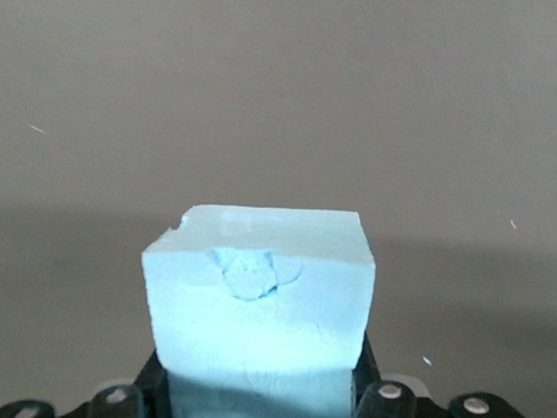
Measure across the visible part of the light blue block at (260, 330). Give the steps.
Real size ≈ 5.4 cm
Edge pixels: (153, 326), (363, 335)
Size in the image = √((363 − 153)² + (335 − 326)²) = 210 px
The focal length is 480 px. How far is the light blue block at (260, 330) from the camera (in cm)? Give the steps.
Distance from the camera = focal length × real size / size in the image = 480 × 5.4 / 210 = 12.3 cm
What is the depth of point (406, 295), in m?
0.43
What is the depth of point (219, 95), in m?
0.40
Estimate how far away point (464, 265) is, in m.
0.42
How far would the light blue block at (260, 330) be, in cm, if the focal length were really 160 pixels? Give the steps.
Distance from the camera = focal length × real size / size in the image = 160 × 5.4 / 210 = 4.1 cm
